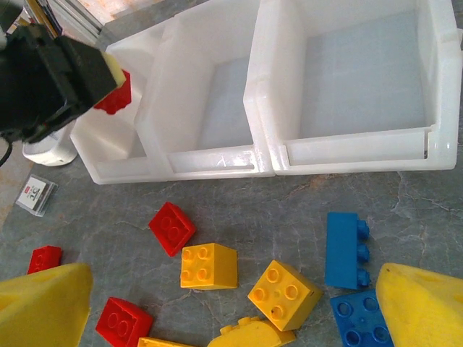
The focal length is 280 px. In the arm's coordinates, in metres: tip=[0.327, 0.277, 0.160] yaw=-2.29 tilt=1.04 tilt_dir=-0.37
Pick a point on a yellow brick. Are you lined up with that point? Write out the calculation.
Yellow brick: pixel (285, 296)
Where the gripper would land if lowered straight down: (328, 299)
Error right in the picture ≈ -0.023 m
Error up in the picture ≈ 0.001 m
Picture right, in the arm's axes = (cos(yaw), sin(yaw)) = (cos(-2.29), sin(-2.29)) = (-0.659, -0.752)
Picture up, in the arm's axes = (-sin(yaw), cos(yaw)) = (0.752, -0.659)
Move = error right * picture right + error up * picture up = -0.023 * (-0.659, -0.752) + 0.001 * (0.752, -0.659) = (0.016, 0.017) m
New position = tip + move = (0.327, 0.277) + (0.016, 0.017) = (0.343, 0.294) m
Distance to move = sqrt(0.016^2 + 0.017^2) = 0.023 m
Lined up (within 0.02 m)? 0.023 >= 0.02, so no
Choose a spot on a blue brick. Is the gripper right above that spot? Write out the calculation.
Blue brick: pixel (346, 251)
Where the gripper would land if lowered straight down: (328, 299)
Error right in the picture ≈ 0.018 m
Error up in the picture ≈ 0.026 m
Picture right, in the arm's axes = (cos(yaw), sin(yaw)) = (cos(-2.29), sin(-2.29)) = (-0.659, -0.752)
Picture up, in the arm's axes = (-sin(yaw), cos(yaw)) = (0.752, -0.659)
Move = error right * picture right + error up * picture up = 0.018 * (-0.659, -0.752) + 0.026 * (0.752, -0.659) = (0.008, -0.031) m
New position = tip + move = (0.327, 0.277) + (0.008, -0.031) = (0.335, 0.246) m
Distance to move = sqrt(0.008^2 + (-0.031)^2) = 0.032 m
Lined up (within 0.02 m)? 0.032 >= 0.02, so no
